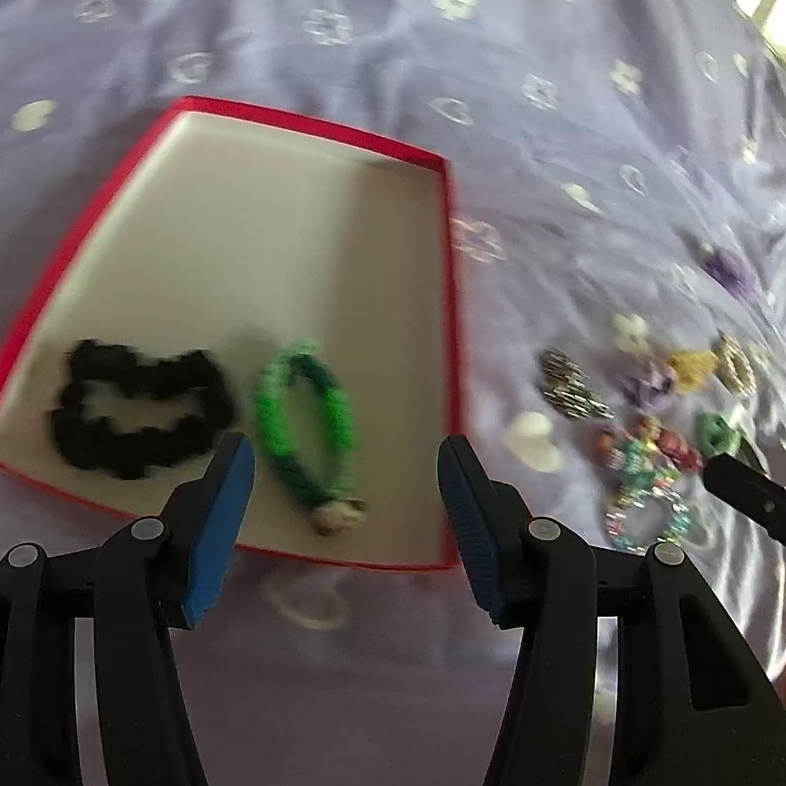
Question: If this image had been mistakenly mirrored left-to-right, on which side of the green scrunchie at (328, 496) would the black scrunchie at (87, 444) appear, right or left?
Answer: right

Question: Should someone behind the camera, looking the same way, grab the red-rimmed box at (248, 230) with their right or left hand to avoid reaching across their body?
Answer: left

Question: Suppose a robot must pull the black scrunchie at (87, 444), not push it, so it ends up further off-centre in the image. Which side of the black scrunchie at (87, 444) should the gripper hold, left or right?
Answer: left

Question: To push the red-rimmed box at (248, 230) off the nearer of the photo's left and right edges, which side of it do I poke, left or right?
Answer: right

